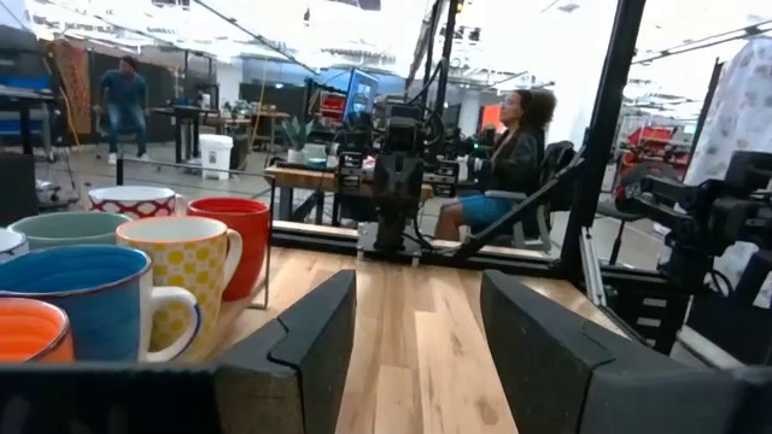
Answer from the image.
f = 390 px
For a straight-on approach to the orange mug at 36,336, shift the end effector 18.3 cm left and 6.3 cm down.
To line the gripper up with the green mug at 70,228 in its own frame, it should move 30.3 cm left and 7.2 cm down.
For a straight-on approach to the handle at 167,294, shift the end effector 16.7 cm left and 8.7 cm down.
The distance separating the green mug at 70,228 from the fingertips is 39.0 cm.
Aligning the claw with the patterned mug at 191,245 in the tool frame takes 16.8 cm left and 6.9 cm down.
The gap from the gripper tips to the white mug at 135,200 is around 41.4 cm.
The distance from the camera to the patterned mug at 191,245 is 31.0 cm.
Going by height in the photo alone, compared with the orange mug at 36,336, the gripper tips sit higher.
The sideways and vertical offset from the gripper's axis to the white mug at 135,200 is 28.1 cm left and 6.5 cm down.
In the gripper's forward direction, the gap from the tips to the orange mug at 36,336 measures 6.2 cm.
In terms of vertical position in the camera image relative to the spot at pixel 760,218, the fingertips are further down.
